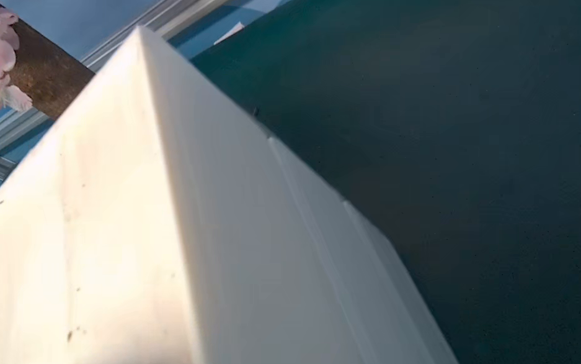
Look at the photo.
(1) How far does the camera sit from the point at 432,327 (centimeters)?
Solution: That's 26.2 centimetres.
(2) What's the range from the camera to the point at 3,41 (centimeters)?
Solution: About 26.2 centimetres from the camera.
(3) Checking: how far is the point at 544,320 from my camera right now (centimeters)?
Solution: 24.7 centimetres from the camera.
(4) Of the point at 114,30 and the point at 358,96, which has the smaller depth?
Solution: The point at 358,96 is the nearer one.
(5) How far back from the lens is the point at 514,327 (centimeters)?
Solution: It's 25.2 centimetres away.
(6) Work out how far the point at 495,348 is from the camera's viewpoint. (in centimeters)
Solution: I'd say 25.1 centimetres.
